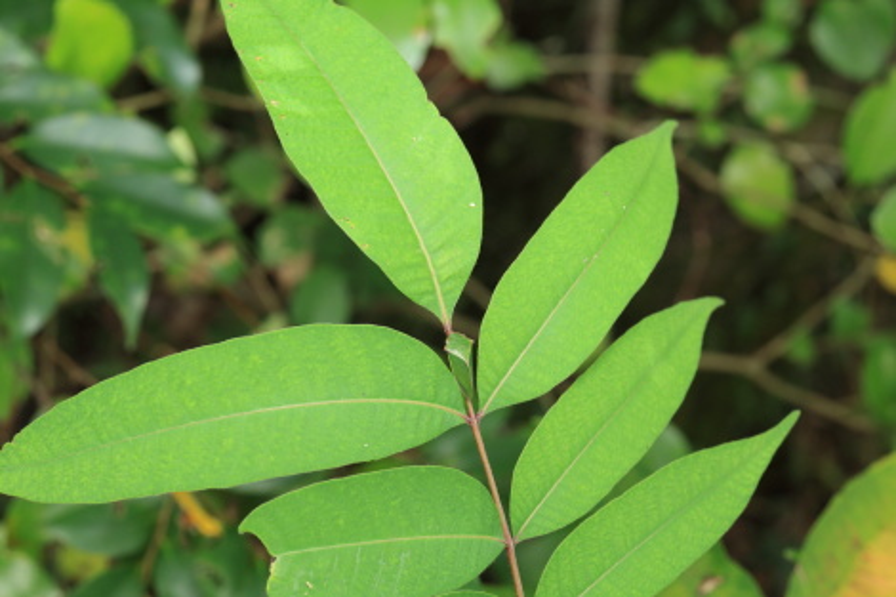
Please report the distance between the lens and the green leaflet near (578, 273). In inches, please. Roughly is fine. 13 in
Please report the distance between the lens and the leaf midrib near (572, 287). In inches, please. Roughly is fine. 13 in
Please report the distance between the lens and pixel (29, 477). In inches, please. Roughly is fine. 12 in
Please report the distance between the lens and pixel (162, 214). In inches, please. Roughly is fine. 19 in
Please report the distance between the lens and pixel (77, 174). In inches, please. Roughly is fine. 19 in
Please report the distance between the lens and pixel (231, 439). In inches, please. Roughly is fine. 12 in
